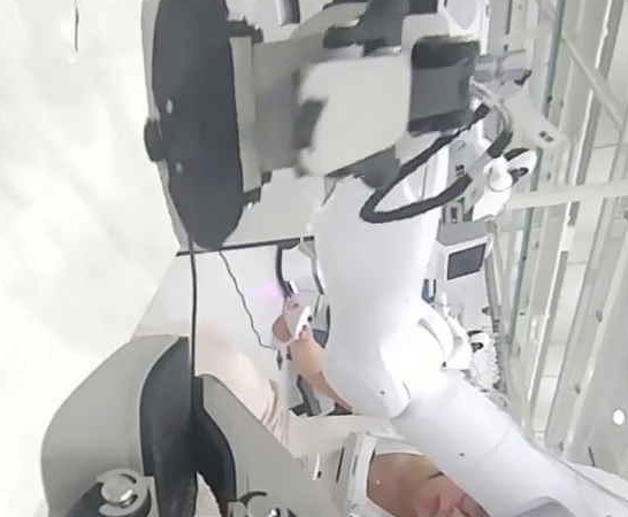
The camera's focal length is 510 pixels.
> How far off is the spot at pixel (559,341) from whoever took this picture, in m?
5.34 metres.
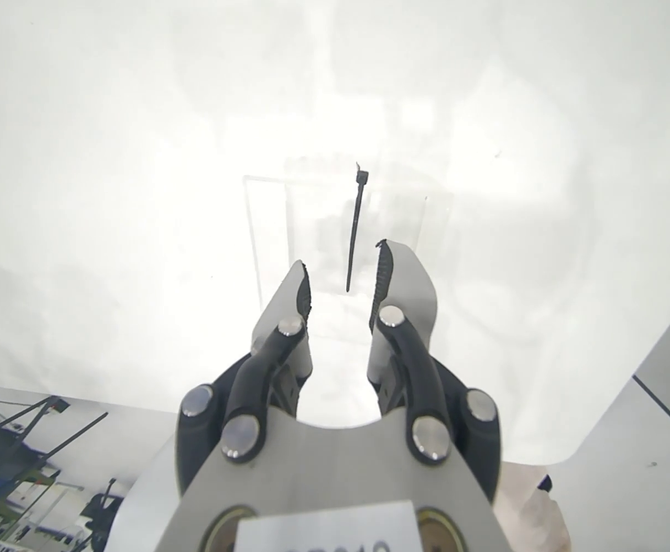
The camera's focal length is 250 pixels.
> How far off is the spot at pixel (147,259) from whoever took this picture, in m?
0.21 metres.
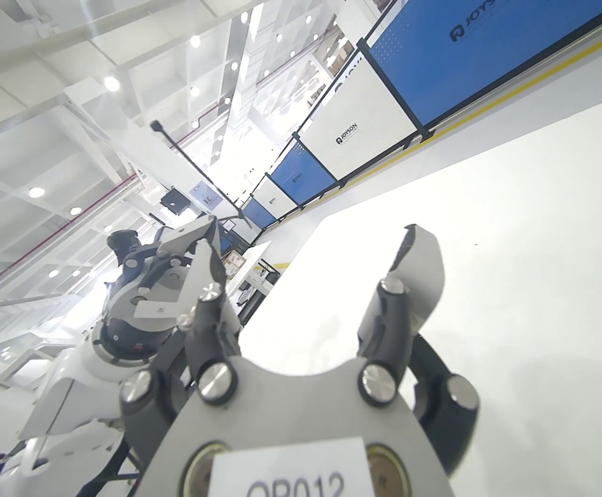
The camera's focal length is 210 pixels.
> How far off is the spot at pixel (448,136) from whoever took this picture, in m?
1.99 metres.
